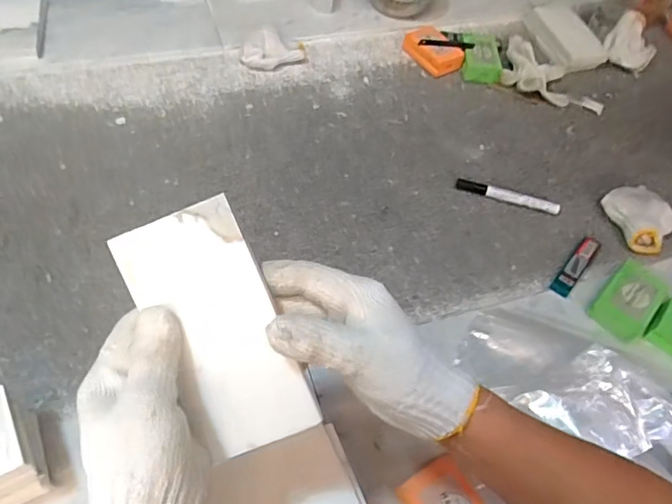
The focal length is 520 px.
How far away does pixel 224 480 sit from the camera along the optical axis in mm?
404

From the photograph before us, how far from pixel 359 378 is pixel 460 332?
33.3cm

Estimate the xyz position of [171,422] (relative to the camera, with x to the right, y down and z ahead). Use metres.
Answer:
(-0.087, 0.091, 0.277)

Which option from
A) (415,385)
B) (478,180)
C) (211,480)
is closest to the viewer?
(415,385)

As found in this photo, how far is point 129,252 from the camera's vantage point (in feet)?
1.002

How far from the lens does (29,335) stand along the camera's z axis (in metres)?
0.566

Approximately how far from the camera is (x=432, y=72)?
0.891 m

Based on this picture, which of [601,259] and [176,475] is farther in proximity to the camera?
[601,259]

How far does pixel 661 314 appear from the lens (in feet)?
2.018

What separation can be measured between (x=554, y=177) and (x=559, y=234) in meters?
0.112

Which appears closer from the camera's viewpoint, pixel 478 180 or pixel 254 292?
pixel 254 292

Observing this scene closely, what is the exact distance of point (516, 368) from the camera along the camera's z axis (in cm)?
55.9

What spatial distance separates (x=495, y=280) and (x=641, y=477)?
344 millimetres

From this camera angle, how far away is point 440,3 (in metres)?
1.031

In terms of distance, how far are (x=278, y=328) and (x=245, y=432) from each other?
8.0 centimetres

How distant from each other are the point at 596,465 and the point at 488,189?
467 millimetres

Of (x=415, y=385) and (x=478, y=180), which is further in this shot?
(x=478, y=180)

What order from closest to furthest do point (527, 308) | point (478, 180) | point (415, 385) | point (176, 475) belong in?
point (176, 475), point (415, 385), point (527, 308), point (478, 180)

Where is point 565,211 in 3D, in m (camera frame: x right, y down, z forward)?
(0.325, -0.057, 0.744)

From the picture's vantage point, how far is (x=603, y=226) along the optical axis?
72.8 cm

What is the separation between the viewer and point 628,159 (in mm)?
829

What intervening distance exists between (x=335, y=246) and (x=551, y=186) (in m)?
0.352

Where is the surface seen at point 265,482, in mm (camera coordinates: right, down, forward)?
(-55, 179, 407)
